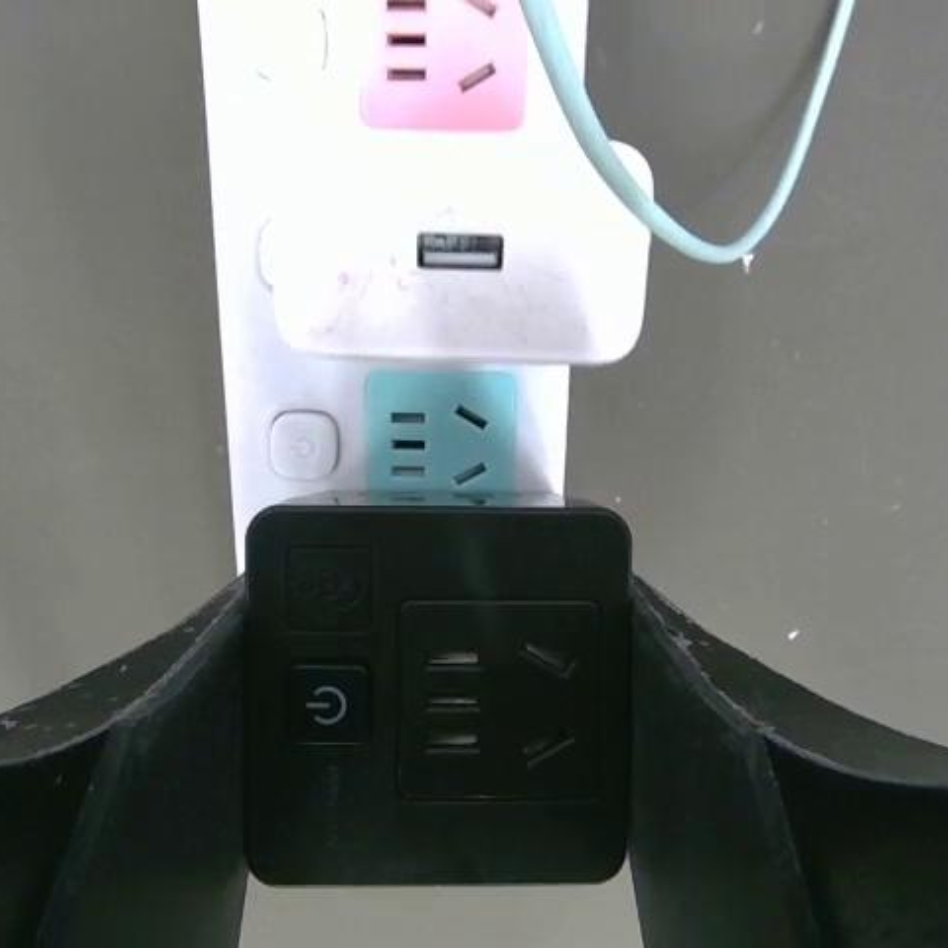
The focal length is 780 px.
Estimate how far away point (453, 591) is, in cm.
12.2
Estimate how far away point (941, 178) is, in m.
0.188
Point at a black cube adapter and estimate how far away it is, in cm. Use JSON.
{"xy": [439, 636], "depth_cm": 12.2}
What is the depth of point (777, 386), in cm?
20.1
